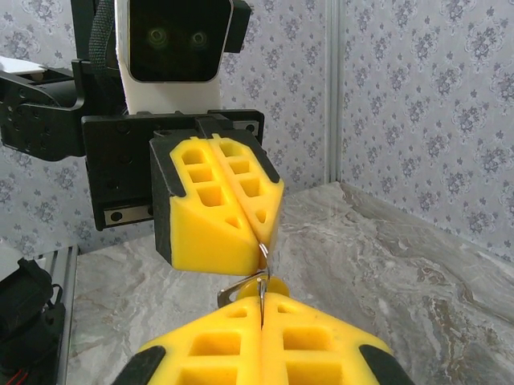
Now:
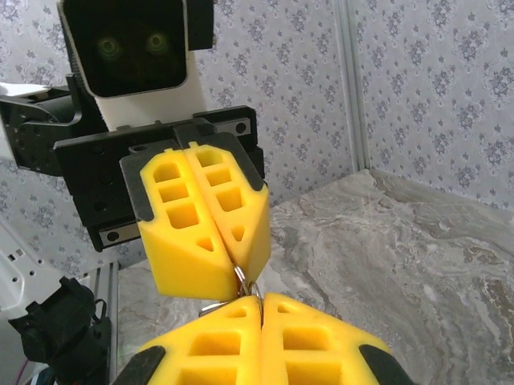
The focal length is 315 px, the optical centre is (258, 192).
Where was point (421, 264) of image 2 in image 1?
[378, 279]
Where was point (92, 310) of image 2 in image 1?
[50, 294]
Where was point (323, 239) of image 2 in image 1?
[290, 245]
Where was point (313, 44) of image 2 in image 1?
[302, 54]
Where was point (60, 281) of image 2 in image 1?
[18, 262]
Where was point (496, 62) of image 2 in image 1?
[466, 100]
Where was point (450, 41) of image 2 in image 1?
[429, 74]
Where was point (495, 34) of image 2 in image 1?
[468, 75]
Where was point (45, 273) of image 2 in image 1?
[4, 253]
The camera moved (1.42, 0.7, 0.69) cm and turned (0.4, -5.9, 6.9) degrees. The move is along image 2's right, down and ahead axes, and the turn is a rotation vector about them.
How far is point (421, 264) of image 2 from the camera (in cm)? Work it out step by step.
In image 1: (378, 279)
Lens distortion: small
Corrected for the turn = (378, 279) rotated by (-0.4, 5.9, -6.9) degrees = (427, 268)
Disparity in x = 427 − 421 = 6 px, too small to triangulate
Depth ≈ 50.8 cm
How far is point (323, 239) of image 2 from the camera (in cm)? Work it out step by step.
In image 1: (290, 245)
Lens distortion: small
Corrected for the turn = (290, 245) rotated by (-0.4, 5.9, -6.9) degrees = (330, 242)
Disparity in x = 330 − 323 = 7 px, too small to triangulate
Depth ≈ 63.5 cm
